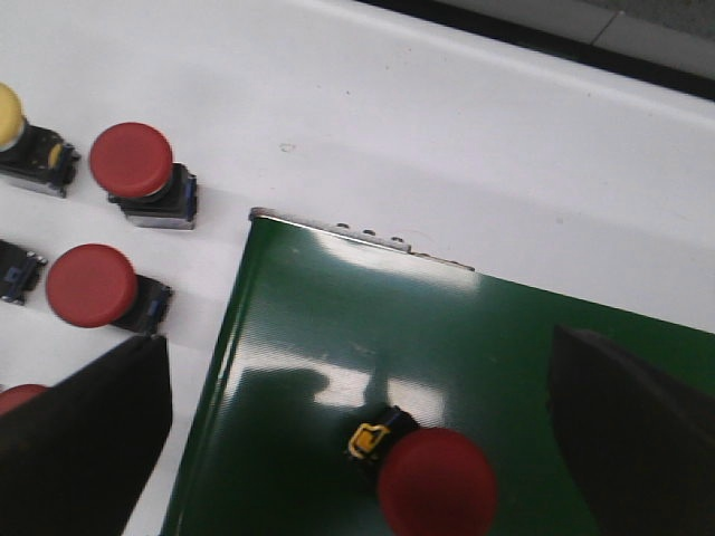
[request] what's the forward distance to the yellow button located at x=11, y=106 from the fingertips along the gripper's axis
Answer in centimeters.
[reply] 17.0 cm.
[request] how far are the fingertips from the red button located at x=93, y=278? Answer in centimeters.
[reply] 17.4 cm.
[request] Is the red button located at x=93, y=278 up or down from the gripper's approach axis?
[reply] Down.
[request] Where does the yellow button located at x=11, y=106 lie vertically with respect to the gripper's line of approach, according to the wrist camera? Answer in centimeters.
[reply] Up 4.2 cm.
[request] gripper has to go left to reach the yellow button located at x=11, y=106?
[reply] Yes.
